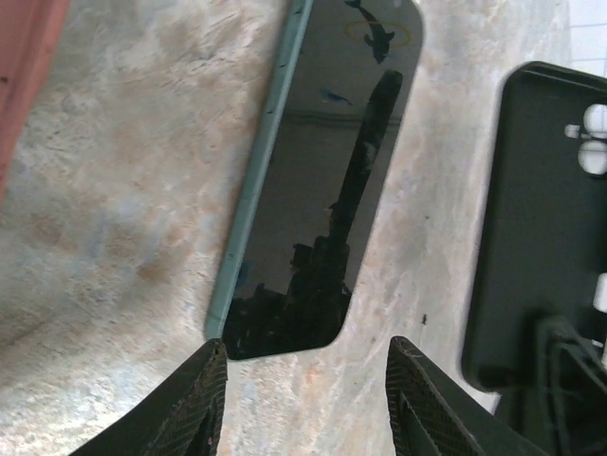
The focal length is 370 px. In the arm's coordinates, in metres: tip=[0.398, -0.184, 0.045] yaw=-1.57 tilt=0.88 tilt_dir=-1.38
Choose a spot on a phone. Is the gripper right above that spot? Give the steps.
Phone: pixel (322, 171)
Where the gripper would land: (231, 317)
Gap right in the picture ≈ 0.042 m
Gap up in the picture ≈ 0.040 m
Picture right, in the arm's axes = (cos(yaw), sin(yaw)) = (cos(-1.57), sin(-1.57)) = (0.001, -1.000)
Picture up, in the arm's axes = (-sin(yaw), cos(yaw)) = (1.000, 0.001)
Move = gap right × picture right + gap up × picture up = 0.042 × (0.001, -1.000) + 0.040 × (1.000, 0.001) = (0.040, -0.042) m
New position = tip + move = (0.398, -0.184) + (0.040, -0.042) = (0.438, -0.226) m
Distance to move = √(0.040² + (-0.042)²) = 0.058 m
Lined up (within 0.02 m)? 0.058 ≥ 0.02, so no
